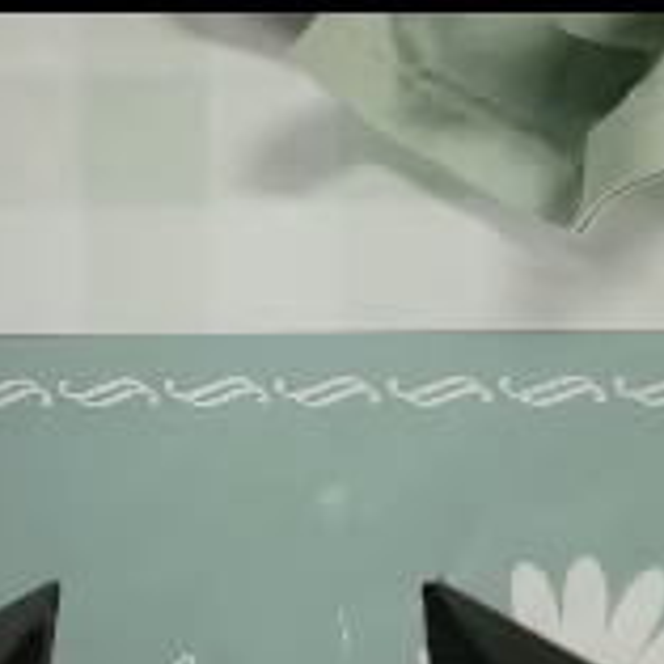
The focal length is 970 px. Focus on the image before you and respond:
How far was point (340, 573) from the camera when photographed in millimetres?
314

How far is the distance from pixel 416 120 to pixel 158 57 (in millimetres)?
82

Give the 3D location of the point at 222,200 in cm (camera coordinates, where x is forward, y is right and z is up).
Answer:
(30.9, -3.5, 4.1)

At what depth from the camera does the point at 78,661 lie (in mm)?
312

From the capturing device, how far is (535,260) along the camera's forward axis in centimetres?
31.4

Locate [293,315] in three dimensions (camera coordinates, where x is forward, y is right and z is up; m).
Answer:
(0.312, -0.012, 0.005)

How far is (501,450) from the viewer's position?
1.034ft

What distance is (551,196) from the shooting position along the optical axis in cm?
31.1

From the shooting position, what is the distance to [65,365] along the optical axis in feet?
1.014

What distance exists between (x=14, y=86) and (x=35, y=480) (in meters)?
0.126

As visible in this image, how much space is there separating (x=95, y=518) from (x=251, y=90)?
0.478 ft

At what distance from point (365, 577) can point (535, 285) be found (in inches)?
4.24

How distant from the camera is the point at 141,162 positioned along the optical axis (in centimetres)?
30.7

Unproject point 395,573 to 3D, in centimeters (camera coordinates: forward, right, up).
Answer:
(31.5, 2.1, -7.9)

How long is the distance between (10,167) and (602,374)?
198 mm

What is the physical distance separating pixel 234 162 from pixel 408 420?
0.323 feet

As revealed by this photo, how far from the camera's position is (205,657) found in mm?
313

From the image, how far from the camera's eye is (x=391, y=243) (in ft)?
1.023
